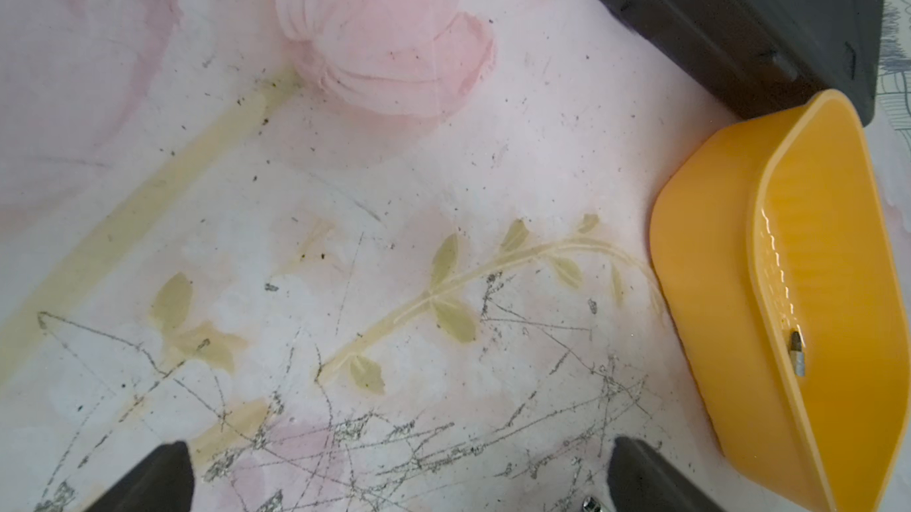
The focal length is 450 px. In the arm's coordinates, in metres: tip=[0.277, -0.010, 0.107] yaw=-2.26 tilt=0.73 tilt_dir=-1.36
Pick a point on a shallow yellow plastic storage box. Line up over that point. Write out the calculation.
Shallow yellow plastic storage box: pixel (799, 257)
Spot straight below the gripper: (289, 374)
Gap right in the picture ≈ 0.390 m
Gap up in the picture ≈ 0.041 m
Picture right, in the arm's axes = (cos(yaw), sin(yaw)) = (cos(-2.26), sin(-2.26)) = (-0.636, -0.772)
Picture up, in the arm's axes = (-sin(yaw), cos(yaw)) = (0.772, -0.636)
Move = gap right * picture right + gap up * picture up = 0.390 * (-0.636, -0.772) + 0.041 * (0.772, -0.636) = (-0.216, -0.327) m
Goal = tip + move = (0.277, -0.010) + (-0.216, -0.327) = (0.061, -0.337) m
Length of the move = sqrt((-0.216)^2 + (-0.327)^2) = 0.392 m
Lined up to begin with (within 0.02 m)? 0.392 >= 0.02, so no
